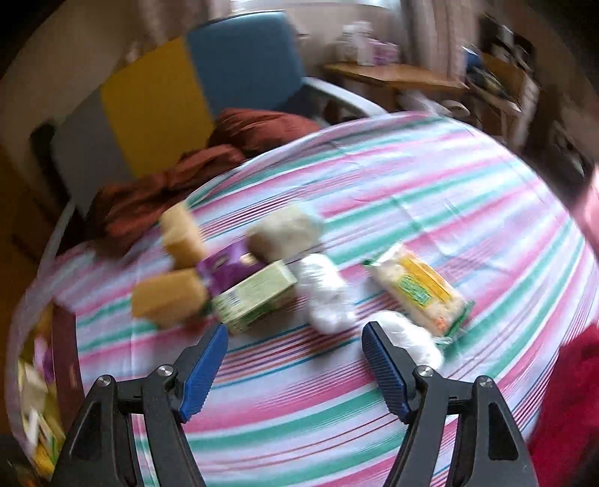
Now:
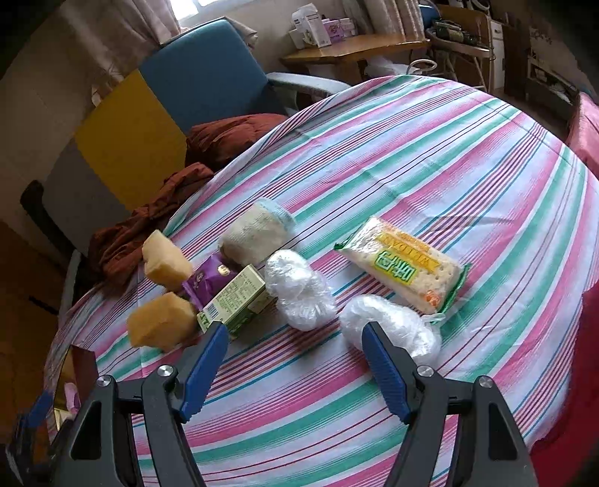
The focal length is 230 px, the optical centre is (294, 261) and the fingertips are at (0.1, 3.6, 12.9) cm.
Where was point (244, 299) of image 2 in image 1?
[270, 293]
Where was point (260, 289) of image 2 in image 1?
[288, 286]
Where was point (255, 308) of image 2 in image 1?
[276, 303]
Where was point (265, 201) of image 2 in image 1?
[302, 203]
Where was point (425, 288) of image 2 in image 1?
[437, 314]
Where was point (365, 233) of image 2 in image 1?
[391, 255]
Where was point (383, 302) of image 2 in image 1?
[405, 320]
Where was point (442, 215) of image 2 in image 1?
[456, 255]
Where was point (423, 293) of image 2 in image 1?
[434, 318]
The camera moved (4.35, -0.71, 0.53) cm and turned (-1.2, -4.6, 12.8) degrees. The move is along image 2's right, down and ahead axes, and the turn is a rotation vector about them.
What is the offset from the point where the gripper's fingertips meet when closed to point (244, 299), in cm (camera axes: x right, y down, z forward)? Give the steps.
Same point in image 1: (270, 293)
Lens distortion: small
With the camera's turn undone = (270, 293) rotated by (1.2, 4.6, -12.8) degrees = (296, 290)
Disparity in x = 296 - 244 = 52 px
Pixels from centre = 296 - 294 = 2 px
Depth = (focal length * move right - pixels from centre * move ahead) / disparity = (230 * 4.35 - 2 * 0.53) / 52 = (1000.5 - 1.06) / 52 = 999.44 / 52 = 19.2 cm
Right of the camera = (x - centre x) * depth / focal length = (244 - 294) * 19.2 / 230 = -4.2 cm
Down from the camera = (y - centre y) * depth / focal length = (299 - 261) * 19.2 / 230 = 3.2 cm
From the fingertips = (right, down, depth) - fingertips = (-4.2, 3.2, 19.2) - (0.1, 3.6, 12.9) = (-4.3, -0.4, 6.3) cm
Would closing now pinch that exact spot? no
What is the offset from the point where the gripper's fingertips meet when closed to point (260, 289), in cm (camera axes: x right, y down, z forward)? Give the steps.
Same point in image 1: (288, 286)
Lens distortion: small
With the camera's turn undone = (288, 286) rotated by (1.2, 4.6, -12.8) degrees = (311, 280)
Disparity in x = 311 - 260 = 51 px
Pixels from centre = 311 - 294 = 17 px
Depth = (focal length * move right - pixels from centre * move ahead) / disparity = (230 * 4.35 - 17 * 0.53) / 51 = (1000.5 - 9.01) / 51 = 991.49 / 51 = 19.4 cm
Right of the camera = (x - centre x) * depth / focal length = (260 - 294) * 19.4 / 230 = -2.9 cm
Down from the camera = (y - centre y) * depth / focal length = (289 - 261) * 19.4 / 230 = 2.4 cm
From the fingertips = (right, down, depth) - fingertips = (-2.9, 2.4, 19.4) - (0.1, 3.6, 12.9) = (-3.0, -1.2, 6.5) cm
Would closing now pinch that exact spot? no
